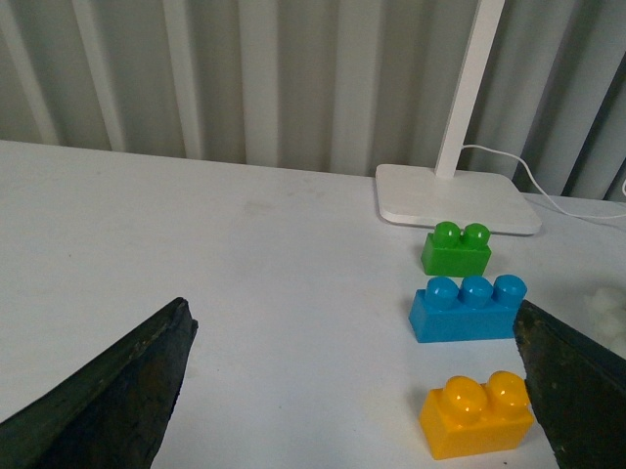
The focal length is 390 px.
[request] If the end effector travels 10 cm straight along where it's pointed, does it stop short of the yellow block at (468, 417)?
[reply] No
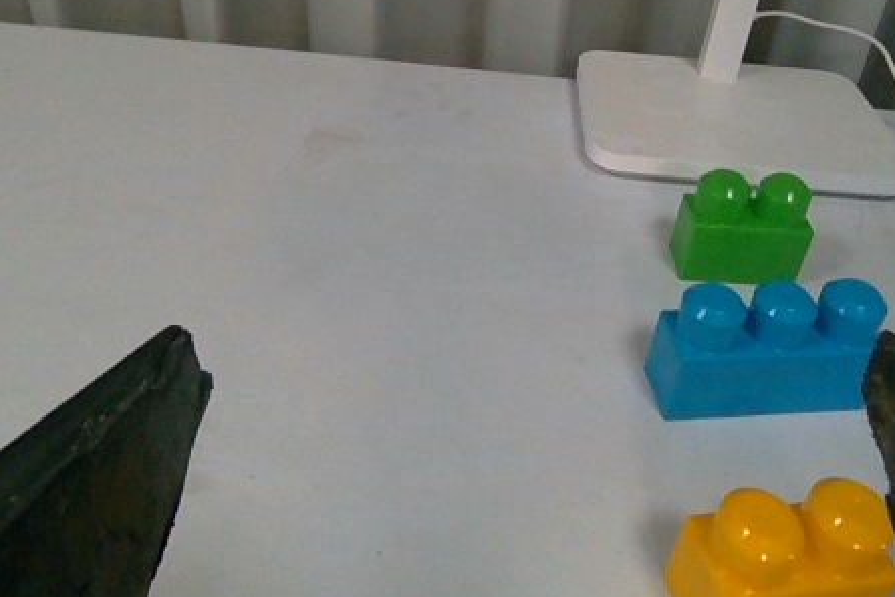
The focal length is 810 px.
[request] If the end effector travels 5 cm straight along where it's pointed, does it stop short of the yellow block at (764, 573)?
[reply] Yes
